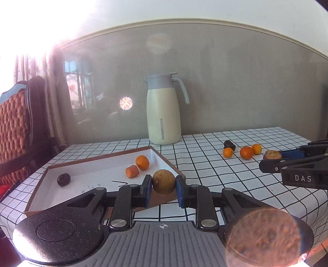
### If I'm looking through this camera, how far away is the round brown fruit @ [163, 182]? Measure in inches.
The round brown fruit @ [163, 182] appears at a camera distance of 5.3 inches.

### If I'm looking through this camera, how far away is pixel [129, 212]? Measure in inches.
Pixel [129, 212] appears at a camera distance of 2.8 inches.

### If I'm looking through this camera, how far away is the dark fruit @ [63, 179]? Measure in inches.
The dark fruit @ [63, 179] appears at a camera distance of 13.3 inches.

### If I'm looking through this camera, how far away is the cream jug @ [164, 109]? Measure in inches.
The cream jug @ [164, 109] appears at a camera distance of 21.8 inches.

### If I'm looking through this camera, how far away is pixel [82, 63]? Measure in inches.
Pixel [82, 63] appears at a camera distance of 24.4 inches.

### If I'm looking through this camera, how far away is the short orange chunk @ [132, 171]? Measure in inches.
The short orange chunk @ [132, 171] appears at a camera distance of 14.7 inches.

